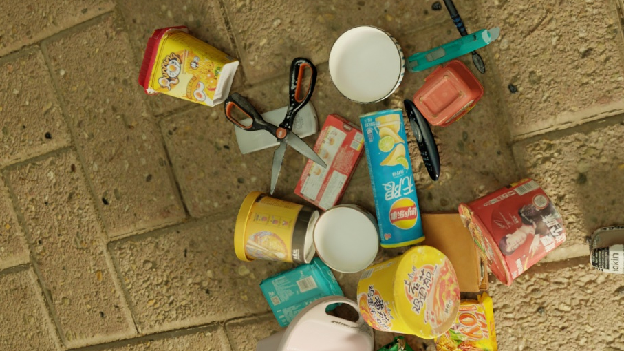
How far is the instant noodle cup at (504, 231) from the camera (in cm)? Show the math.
Edge pixels: (462, 203), (508, 285)
True size ≈ 13.7 cm
Size in the image = √((508 − 462)² + (285 − 203)²) = 94 px
Focal length ≈ 630 px
Distance from the camera = focal length × true size / size in the image = 630 × 13.7 / 94 = 91.8 cm
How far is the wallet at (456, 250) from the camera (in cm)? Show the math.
Edge pixels: (431, 213), (478, 293)
True size ≈ 14.9 cm
Size in the image = √((478 − 431)² + (293 − 213)²) = 93 px
Distance from the camera = focal length × true size / size in the image = 630 × 14.9 / 93 = 100.9 cm
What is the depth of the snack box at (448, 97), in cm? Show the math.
Edge pixels: (422, 115), (472, 72)
True size ≈ 9.8 cm
Size in the image = √((472 − 422)² + (115 − 72)²) = 66 px
Distance from the camera = focal length × true size / size in the image = 630 × 9.8 / 66 = 93.5 cm
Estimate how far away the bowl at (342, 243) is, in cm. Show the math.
Edge pixels: (346, 204), (346, 273)
True size ≈ 11.4 cm
Size in the image = 273 − 204 = 69 px
Distance from the camera = focal length × true size / size in the image = 630 × 11.4 / 69 = 104.1 cm
